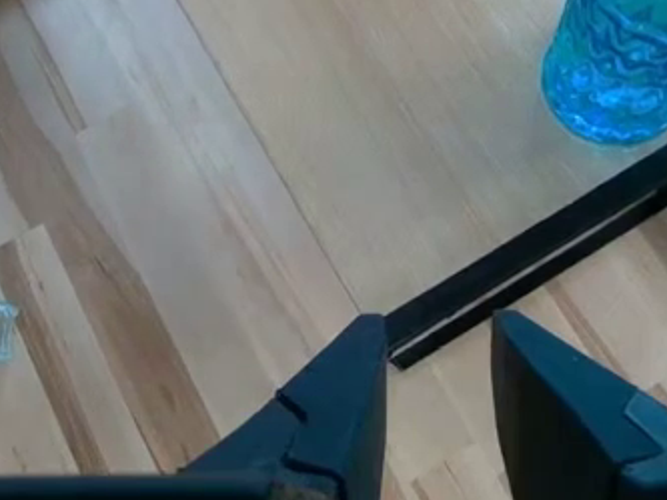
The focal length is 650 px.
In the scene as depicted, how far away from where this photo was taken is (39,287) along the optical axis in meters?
0.45

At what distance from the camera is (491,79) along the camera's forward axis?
28.6cm

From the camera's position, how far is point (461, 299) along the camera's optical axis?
0.770 ft

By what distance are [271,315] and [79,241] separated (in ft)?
0.47

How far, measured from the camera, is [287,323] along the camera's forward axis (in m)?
0.42

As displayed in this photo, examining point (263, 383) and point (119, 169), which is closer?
point (263, 383)

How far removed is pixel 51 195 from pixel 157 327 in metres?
0.12

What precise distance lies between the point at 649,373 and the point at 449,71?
231 millimetres

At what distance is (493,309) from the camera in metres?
0.40

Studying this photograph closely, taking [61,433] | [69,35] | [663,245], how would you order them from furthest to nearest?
[69,35]
[61,433]
[663,245]

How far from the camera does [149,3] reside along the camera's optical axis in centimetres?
49.1

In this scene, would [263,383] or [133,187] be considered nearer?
[263,383]

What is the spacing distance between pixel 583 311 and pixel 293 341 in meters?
0.18

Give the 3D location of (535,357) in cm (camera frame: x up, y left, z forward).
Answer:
(-1.4, -2.7, 8.5)

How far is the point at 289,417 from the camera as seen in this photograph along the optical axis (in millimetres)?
70

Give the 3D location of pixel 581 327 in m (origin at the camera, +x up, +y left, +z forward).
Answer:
(-0.048, -0.155, 0.398)

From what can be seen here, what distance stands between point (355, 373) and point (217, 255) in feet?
1.21

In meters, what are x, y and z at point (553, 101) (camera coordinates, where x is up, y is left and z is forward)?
(0.064, -0.095, 0.272)

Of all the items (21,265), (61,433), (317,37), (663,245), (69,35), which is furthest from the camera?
(69,35)

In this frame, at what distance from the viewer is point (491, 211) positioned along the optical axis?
0.896 feet

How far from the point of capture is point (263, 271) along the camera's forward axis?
43.4 centimetres

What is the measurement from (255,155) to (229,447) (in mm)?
400

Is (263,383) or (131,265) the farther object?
(131,265)
